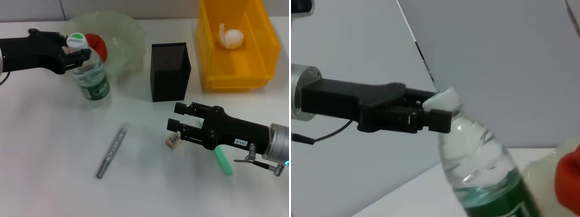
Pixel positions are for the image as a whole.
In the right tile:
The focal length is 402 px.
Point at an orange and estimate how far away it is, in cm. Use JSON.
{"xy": [575, 175], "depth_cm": 43.8}
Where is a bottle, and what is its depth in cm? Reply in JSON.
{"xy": [487, 185], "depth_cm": 34.0}
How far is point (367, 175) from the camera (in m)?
0.872
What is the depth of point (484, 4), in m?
0.696
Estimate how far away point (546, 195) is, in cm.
46.3
